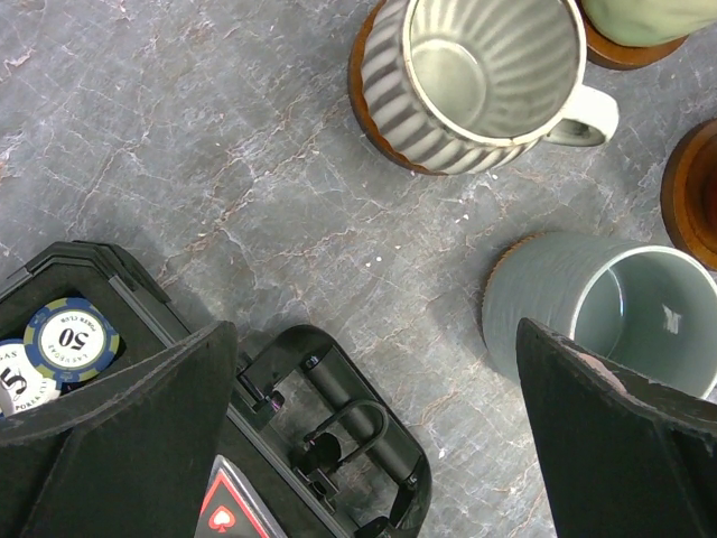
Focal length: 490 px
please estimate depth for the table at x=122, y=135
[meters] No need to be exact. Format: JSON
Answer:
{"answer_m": 0.27}
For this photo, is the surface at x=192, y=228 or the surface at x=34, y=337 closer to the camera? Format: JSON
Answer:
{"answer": "surface at x=34, y=337"}
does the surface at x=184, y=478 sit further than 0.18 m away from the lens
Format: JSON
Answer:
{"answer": false}
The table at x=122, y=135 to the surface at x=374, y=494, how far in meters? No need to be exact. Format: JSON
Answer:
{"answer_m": 0.26}
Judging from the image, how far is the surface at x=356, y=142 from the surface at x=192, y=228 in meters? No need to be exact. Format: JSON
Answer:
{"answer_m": 0.11}
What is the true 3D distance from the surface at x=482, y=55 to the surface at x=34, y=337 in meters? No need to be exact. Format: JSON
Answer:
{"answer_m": 0.27}
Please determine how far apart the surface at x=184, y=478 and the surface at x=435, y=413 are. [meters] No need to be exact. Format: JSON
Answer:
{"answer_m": 0.22}
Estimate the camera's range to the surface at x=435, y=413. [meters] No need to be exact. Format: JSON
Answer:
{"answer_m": 0.31}
